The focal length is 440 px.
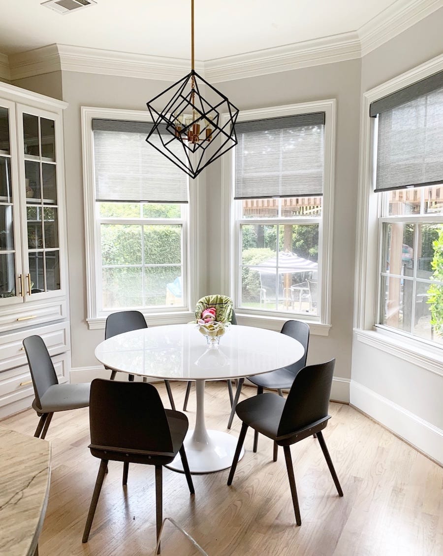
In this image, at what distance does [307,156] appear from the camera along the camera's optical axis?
3572 millimetres

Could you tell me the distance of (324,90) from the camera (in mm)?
3471

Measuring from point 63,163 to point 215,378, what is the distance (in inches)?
96.5

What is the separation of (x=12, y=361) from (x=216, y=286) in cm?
180

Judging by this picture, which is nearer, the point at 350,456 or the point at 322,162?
the point at 350,456

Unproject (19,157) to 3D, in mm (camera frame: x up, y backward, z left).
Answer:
(900, -3283, 1507)

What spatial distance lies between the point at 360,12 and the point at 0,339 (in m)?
3.37

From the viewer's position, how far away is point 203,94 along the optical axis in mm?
3963

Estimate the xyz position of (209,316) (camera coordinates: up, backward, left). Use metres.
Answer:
(-0.22, -2.54, 0.07)

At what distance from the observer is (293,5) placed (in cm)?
283

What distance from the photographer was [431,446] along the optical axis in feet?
8.89

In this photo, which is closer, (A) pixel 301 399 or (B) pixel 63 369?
(A) pixel 301 399

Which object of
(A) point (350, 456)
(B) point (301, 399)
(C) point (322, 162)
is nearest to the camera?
(B) point (301, 399)

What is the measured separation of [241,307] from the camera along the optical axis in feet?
13.2

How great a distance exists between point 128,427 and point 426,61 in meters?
2.68

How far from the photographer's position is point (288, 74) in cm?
360

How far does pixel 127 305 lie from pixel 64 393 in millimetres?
1472

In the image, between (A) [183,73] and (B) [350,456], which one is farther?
(A) [183,73]

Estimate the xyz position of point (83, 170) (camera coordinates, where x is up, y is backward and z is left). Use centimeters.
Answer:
(90, -369, 116)

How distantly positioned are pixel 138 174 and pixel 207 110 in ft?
2.83

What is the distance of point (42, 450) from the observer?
116 cm

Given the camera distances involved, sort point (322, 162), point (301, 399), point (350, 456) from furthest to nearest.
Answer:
point (322, 162)
point (350, 456)
point (301, 399)

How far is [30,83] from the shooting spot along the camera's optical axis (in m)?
3.74
